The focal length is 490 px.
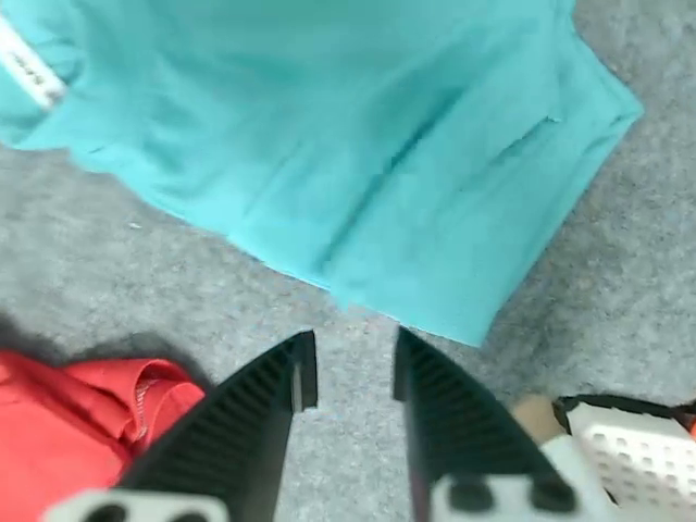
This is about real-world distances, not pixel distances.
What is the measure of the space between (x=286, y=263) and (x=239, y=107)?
0.062 metres

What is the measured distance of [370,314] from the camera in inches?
8.68

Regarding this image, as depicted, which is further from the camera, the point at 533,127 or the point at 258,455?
the point at 533,127

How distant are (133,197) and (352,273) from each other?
9.6 cm

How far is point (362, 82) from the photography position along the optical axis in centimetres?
18.4

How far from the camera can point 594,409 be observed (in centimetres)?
23.1

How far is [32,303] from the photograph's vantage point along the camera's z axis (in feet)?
0.723

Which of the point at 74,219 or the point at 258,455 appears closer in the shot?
the point at 258,455

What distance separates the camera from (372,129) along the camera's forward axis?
190 millimetres

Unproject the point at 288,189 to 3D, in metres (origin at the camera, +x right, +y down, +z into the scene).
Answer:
(-0.023, -0.028, 0.193)

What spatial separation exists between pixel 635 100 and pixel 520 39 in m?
0.051

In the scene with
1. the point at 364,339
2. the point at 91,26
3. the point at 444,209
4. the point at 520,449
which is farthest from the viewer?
the point at 364,339

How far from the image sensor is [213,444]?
9.0 cm

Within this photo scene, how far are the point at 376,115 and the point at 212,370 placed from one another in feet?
0.453

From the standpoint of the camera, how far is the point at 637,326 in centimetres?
22.0

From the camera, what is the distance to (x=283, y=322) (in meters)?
0.222

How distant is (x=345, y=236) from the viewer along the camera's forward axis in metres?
0.200

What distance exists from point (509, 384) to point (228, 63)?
184 millimetres

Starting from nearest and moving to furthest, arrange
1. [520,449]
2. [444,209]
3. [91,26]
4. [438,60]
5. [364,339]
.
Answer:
[520,449]
[91,26]
[438,60]
[444,209]
[364,339]

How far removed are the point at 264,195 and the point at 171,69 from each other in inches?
2.11

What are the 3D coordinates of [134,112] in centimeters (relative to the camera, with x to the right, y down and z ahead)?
(-7.1, -5.0, 16.6)

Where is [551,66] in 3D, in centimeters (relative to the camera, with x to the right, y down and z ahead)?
(7.6, -7.2, 18.2)

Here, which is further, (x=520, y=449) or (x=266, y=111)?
(x=266, y=111)
